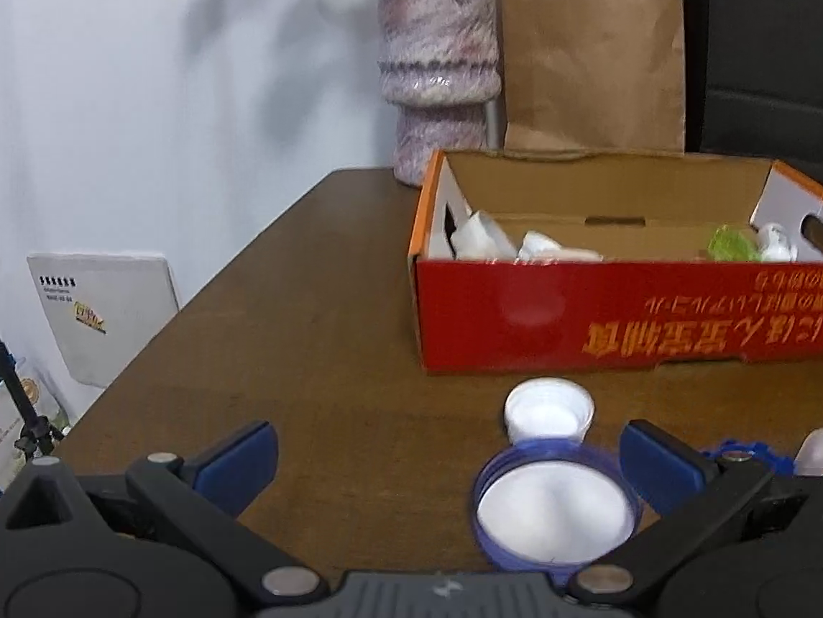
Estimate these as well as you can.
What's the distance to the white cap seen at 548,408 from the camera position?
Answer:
approximately 24.2 cm
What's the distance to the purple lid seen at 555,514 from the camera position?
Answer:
approximately 20.2 cm
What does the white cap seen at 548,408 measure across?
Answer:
approximately 4.3 cm
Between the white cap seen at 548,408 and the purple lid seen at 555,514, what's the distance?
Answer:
approximately 5.4 cm
